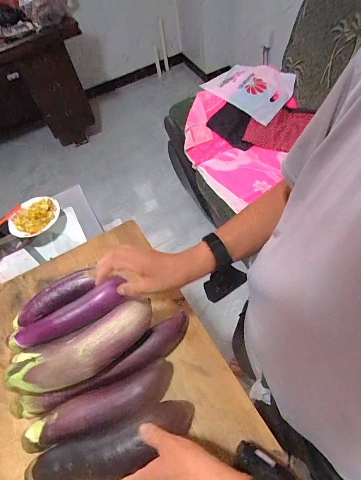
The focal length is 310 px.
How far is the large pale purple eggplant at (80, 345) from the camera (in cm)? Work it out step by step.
Edges: (6, 386), (151, 317)
Physical size ≈ 25.5 cm
Apparent size = √((151 − 6)² + (386 − 317)²) = 161 px
Depth = focal length × physical size / apparent size = 310 × 25.5 / 161 = 49.1 cm
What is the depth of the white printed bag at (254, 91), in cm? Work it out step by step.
Edges: (205, 82), (270, 121)
Physical size ≈ 37.0 cm
Apparent size = √((270 − 205)² + (121 − 82)²) = 76 px
Depth = focal length × physical size / apparent size = 310 × 37.0 / 76 = 150.9 cm
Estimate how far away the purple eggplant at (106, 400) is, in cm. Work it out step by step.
Edges: (21, 443), (172, 376)
Physical size ≈ 25.9 cm
Apparent size = √((172 − 21)² + (443 − 376)²) = 165 px
Depth = focal length × physical size / apparent size = 310 × 25.9 / 165 = 48.7 cm
